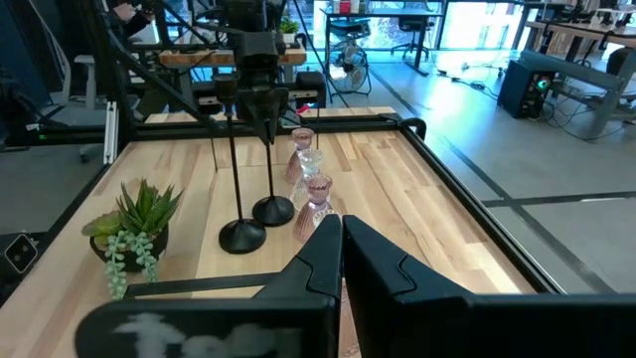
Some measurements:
Work out how far the spot at pixel (579, 51) is from the camera's viewpoint. Roughly is fine. Tell me briefly. Answer: Somewhere near 3.3 m.
What is the distance between the camera and the spot at pixel (97, 61)? Roughly is fine. Answer in a sentence. Answer: The spot at pixel (97, 61) sits about 0.7 m away.
how far away is the spot at pixel (481, 22) from the camera in this shot
Roughly is fine. Answer in a sentence. Answer: It's 4.5 m away.
Work out how far the spot at pixel (187, 189) is from the camera's viewpoint. Roughly is fine. Tell me briefly. Answer: About 0.7 m from the camera.
What's the depth to the spot at pixel (577, 248)? Roughly is fine. Answer in a sentence. Answer: Its depth is about 1.7 m.
Which is closest to the camera between the spot at pixel (199, 55) and the spot at pixel (453, 58)? Tell me briefly. Answer: The spot at pixel (199, 55), I think.
